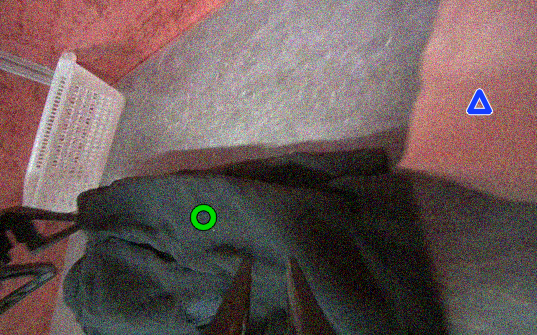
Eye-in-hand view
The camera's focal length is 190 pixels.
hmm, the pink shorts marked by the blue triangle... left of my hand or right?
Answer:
Right
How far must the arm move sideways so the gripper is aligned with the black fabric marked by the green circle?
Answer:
Left 2.4 inches
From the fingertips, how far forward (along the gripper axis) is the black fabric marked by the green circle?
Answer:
3.4 inches
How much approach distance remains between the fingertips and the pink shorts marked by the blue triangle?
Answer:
1.2 inches
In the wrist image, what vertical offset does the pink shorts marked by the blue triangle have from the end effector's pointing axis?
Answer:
Up 2.8 inches
